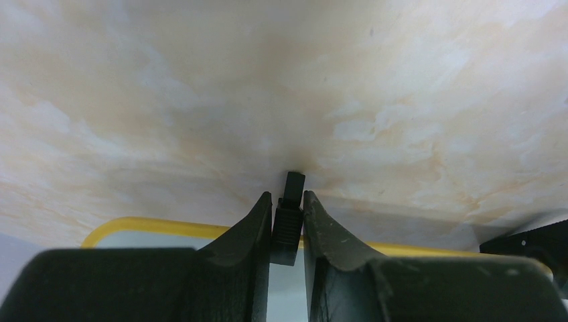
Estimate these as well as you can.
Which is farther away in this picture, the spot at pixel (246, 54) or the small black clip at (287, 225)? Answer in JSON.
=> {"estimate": "small black clip at (287, 225)"}
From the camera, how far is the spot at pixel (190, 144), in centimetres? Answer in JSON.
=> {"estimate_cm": 13.5}
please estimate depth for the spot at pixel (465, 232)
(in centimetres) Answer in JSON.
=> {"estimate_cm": 19.0}
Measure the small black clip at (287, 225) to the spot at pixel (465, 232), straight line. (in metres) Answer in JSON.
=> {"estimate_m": 0.132}
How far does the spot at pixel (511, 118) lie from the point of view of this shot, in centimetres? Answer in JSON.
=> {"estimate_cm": 10.1}
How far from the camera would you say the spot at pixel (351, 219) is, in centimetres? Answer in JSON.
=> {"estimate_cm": 18.8}
